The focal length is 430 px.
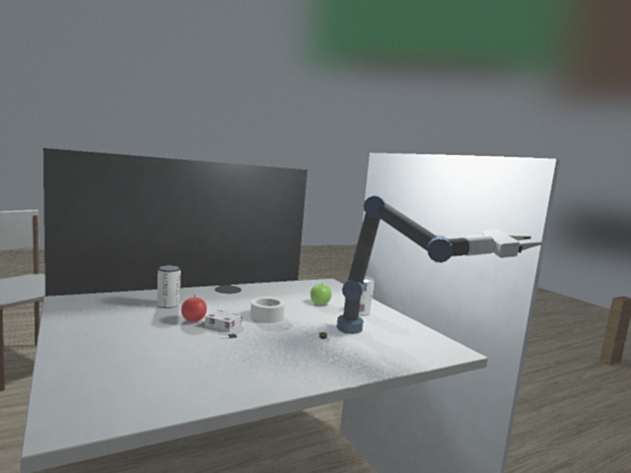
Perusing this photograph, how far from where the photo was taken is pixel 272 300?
4.526 feet

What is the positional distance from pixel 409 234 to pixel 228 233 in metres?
1.05

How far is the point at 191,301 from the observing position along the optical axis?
1239mm

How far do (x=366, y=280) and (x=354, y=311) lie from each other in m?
0.17

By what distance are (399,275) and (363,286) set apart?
0.47m

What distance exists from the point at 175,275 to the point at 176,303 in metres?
0.09

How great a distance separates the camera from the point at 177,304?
4.492 feet

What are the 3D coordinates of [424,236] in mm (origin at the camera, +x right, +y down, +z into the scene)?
(278, -1, 1106)

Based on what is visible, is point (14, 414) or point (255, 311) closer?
point (255, 311)

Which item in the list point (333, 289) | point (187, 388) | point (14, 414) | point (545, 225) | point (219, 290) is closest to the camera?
point (187, 388)

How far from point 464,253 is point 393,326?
38.5 centimetres

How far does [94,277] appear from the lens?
5.647ft

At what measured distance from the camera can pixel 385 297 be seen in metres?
1.78

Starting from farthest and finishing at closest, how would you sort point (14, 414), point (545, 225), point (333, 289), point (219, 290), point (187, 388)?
1. point (14, 414)
2. point (333, 289)
3. point (219, 290)
4. point (545, 225)
5. point (187, 388)

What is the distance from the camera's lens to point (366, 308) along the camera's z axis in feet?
4.71

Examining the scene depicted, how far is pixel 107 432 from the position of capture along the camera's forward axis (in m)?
0.74

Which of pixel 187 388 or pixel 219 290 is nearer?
pixel 187 388

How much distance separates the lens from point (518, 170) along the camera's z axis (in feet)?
4.12

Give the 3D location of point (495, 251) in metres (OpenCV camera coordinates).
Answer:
(0.460, 0.039, 1.105)

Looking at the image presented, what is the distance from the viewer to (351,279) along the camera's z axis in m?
1.27

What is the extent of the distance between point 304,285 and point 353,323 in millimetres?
502

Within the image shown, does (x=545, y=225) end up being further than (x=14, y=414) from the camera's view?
No

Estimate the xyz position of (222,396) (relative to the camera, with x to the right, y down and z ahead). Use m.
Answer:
(-0.189, 0.326, 0.879)
